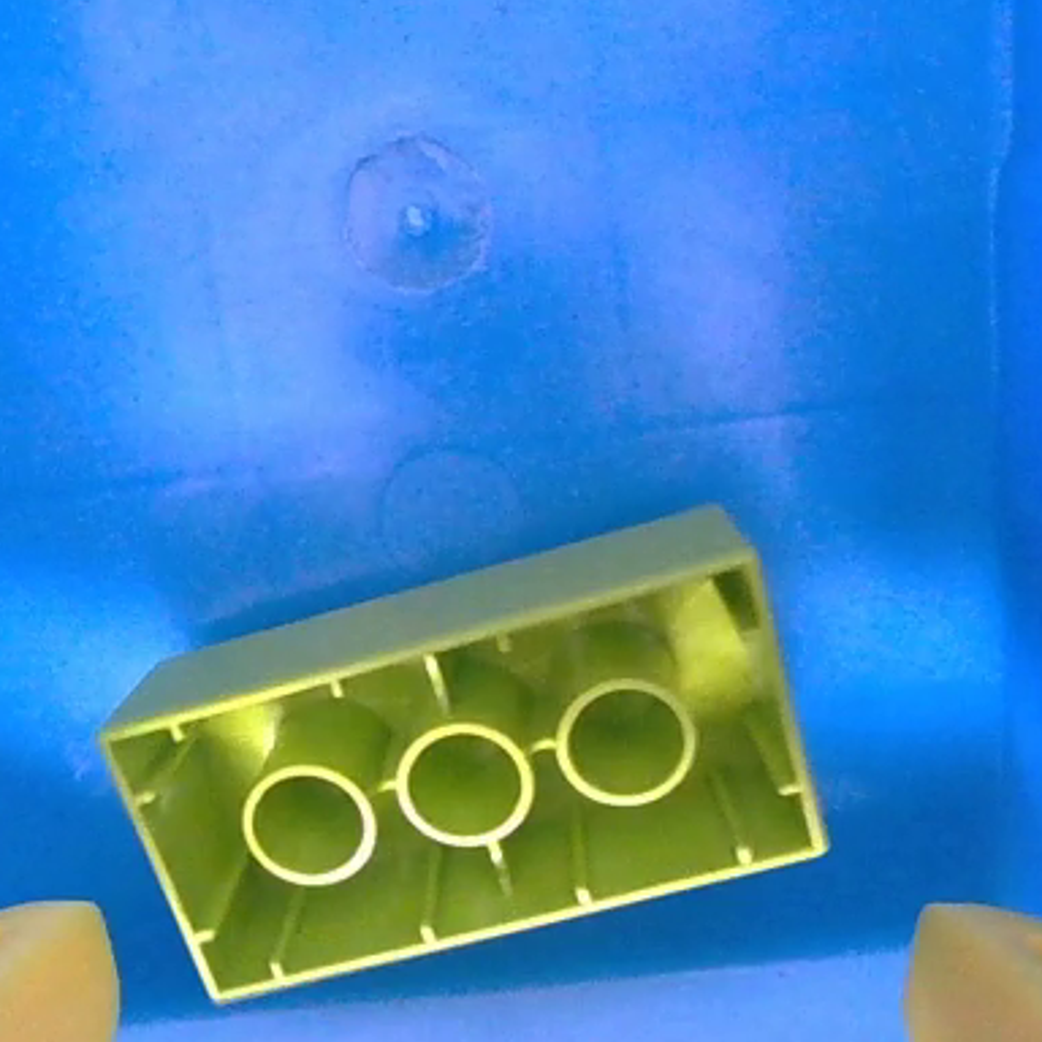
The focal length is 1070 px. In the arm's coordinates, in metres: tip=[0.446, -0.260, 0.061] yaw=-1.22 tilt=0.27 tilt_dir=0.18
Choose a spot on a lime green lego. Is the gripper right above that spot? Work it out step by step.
Lime green lego: at (468, 782)
Going straight down, the gripper lands at: (498, 844)
Gap right in the image: about -0.003 m
Gap up in the image: about 0.005 m
Image right, in the arm's axes = (cos(yaw), sin(yaw)) = (cos(-1.22), sin(-1.22)) = (0.344, -0.939)
Image up, in the arm's axes = (-sin(yaw), cos(yaw)) = (0.939, 0.344)
Move = gap right * image right + gap up * image up = -0.003 * (0.344, -0.939) + 0.005 * (0.939, 0.344) = (0.004, 0.005) m
Goal = tip + move = (0.446, -0.260) + (0.004, 0.005) = (0.450, -0.255) m
Length of the move = sqrt(0.004^2 + 0.005^2) = 0.006 m
Lined up (within 0.02 m)? 0.006 < 0.02, so yes
